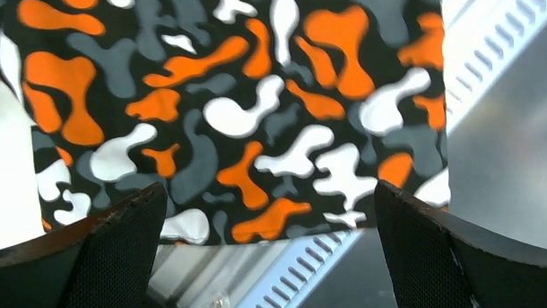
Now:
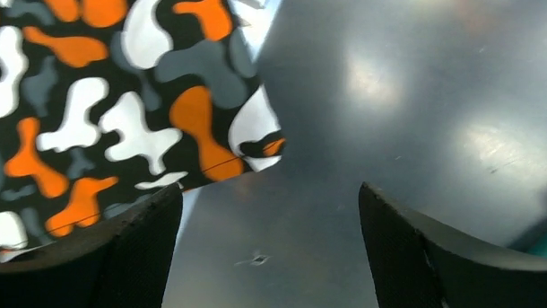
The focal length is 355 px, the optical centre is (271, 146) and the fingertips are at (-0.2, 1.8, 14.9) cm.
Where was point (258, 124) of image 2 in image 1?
[439, 191]
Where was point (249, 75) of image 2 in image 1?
[445, 158]
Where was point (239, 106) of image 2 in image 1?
[431, 175]
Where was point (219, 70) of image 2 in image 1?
[428, 148]
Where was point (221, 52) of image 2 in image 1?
[435, 137]
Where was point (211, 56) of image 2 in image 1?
[426, 138]
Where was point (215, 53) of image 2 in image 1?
[431, 137]
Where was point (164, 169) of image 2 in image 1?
[352, 207]
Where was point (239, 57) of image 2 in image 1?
[444, 143]
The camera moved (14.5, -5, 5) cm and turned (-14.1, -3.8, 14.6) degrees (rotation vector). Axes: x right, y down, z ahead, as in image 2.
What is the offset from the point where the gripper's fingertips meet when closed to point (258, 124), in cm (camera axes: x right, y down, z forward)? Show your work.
Match in image 1: (439, 191)
Lens distortion: small
With the camera's turn undone = (439, 191) rotated by (14.1, 3.8, -14.6) degrees = (466, 55)
Parallax in x = 466 − 258 = 208 px
Pixels from centre = 466 − 271 = 195 px
Depth = (focal length × move right − pixels from centre × move ahead) / parallax = (355 × 14.5 − 195 × 5) / 208 = (5147.5 − 975) / 208 = 4172.5 / 208 = 20.1 cm
Right of the camera = (x − centre x) × depth / focal length = (258 − 271) × 20.1 / 355 = -0.7 cm
Down from the camera = (y − centre y) × depth / focal length = (124 − 146) × 20.1 / 355 = -1.2 cm
Offset = (right, down, depth) − fingertips = (-0.7, -1.2, 20.1) − (-0.2, 1.8, 14.9) = (-0.5, -3.0, 5.2) cm
Between the fingers? no
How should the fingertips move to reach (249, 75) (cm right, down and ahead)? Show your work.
Match in image 1: (445, 158)
Lens distortion: small
With the camera's turn undone = (445, 158) rotated by (14.1, 3.8, -14.6) degrees = (468, 18)
Parallax in x = 468 − 249 = 219 px
Pixels from centre = 468 − 271 = 197 px
Depth = (focal length × move right − pixels from centre × move ahead) / parallax = (355 × 14.5 − 197 × 5) / 219 = (5147.5 − 985) / 219 = 4162.5 / 219 = 19.0 cm
Right of the camera = (x − centre x) × depth / focal length = (249 − 271) × 19.0 / 355 = -1.2 cm
Down from the camera = (y − centre y) × depth / focal length = (75 − 146) × 19.0 / 355 = -3.8 cm
Offset = (right, down, depth) − fingertips = (-1.2, -3.8, 19.0) − (-0.2, 1.8, 14.9) = (-1.0, -5.6, 4.1) cm
Between the fingers? no
